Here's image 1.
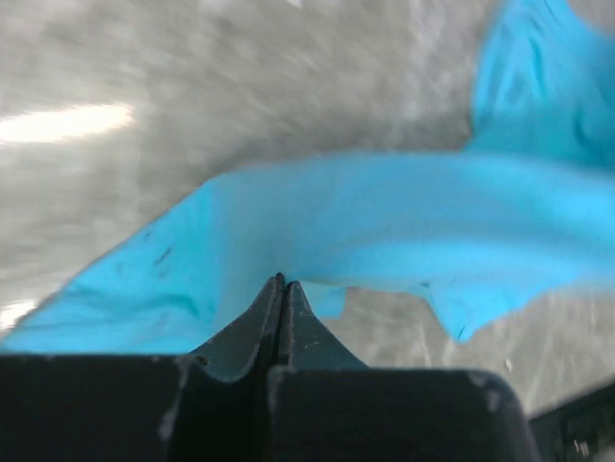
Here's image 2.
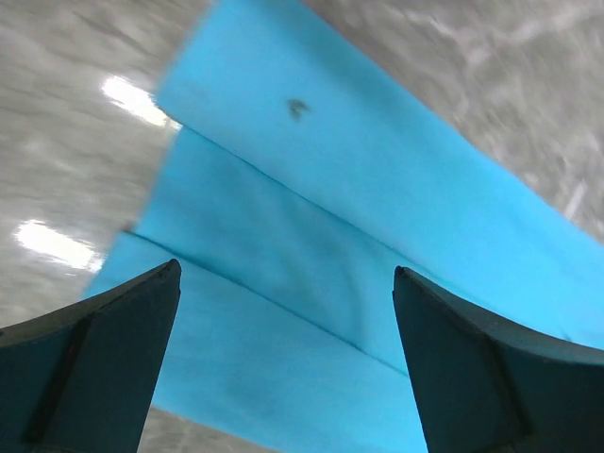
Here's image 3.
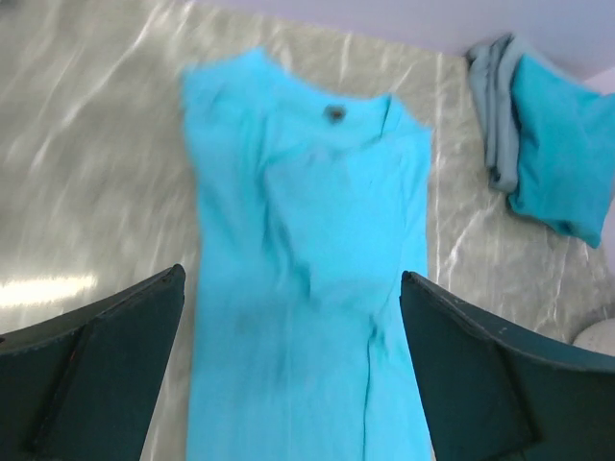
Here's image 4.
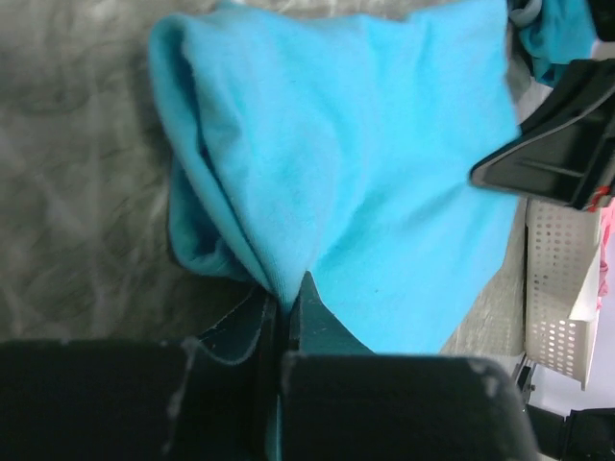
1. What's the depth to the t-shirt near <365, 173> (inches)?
approximately 7.2 inches
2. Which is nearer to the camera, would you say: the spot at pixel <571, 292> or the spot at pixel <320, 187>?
the spot at pixel <320, 187>
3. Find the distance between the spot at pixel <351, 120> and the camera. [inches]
approximately 6.7 inches
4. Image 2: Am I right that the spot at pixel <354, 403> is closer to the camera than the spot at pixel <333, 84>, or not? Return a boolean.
false
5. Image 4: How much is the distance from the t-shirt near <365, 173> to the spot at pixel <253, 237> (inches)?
approximately 3.3 inches
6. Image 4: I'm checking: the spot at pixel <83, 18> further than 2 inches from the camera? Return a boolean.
true
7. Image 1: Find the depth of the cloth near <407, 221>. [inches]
approximately 8.7 inches
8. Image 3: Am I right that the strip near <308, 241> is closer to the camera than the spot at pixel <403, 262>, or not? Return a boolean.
true
